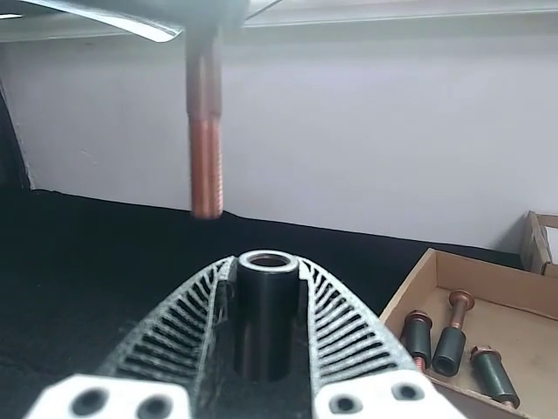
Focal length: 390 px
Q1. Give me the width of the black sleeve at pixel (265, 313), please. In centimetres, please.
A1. 1.8 centimetres

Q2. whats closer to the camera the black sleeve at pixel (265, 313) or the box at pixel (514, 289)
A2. the black sleeve

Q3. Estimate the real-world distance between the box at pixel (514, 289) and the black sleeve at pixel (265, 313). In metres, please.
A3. 0.316 metres

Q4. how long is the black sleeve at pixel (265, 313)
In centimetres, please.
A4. 4.0 centimetres

